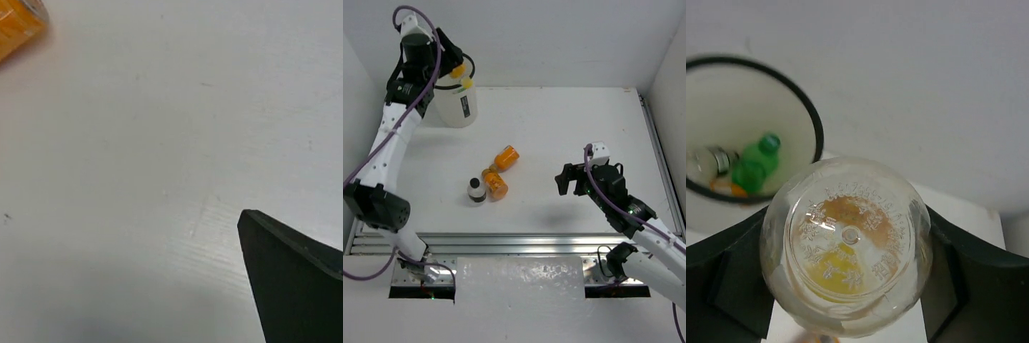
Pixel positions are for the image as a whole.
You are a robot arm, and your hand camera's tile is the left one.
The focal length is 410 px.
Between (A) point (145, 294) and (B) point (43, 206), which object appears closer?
(A) point (145, 294)

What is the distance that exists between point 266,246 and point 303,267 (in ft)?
0.079

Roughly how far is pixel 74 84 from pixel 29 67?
51 mm

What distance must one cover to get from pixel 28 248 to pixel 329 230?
0.236m

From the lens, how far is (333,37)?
0.361 metres

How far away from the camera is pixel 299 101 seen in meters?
0.348

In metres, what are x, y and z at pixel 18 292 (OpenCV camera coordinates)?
(-0.124, 0.099, 0.323)

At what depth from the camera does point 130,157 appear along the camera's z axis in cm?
34.6

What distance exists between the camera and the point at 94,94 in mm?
364

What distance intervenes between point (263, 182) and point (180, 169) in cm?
6.6

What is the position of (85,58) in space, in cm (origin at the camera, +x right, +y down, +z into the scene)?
(-8.1, -10.6, 37.5)

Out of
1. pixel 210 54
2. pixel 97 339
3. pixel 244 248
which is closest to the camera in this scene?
pixel 244 248

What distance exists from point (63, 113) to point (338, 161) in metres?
0.232

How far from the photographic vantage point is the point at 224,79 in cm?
35.8

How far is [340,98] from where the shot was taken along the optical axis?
0.347 m

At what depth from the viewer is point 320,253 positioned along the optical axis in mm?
105

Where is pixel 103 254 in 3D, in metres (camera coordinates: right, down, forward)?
(-0.055, 0.066, 0.326)

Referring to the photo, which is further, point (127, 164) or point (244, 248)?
point (127, 164)

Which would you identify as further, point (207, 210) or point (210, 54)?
point (210, 54)

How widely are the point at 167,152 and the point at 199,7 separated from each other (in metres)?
0.143

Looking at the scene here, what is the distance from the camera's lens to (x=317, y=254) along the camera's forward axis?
104 mm

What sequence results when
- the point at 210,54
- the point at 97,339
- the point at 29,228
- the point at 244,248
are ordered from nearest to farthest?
the point at 244,248 < the point at 97,339 < the point at 29,228 < the point at 210,54

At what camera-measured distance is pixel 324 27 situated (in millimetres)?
364
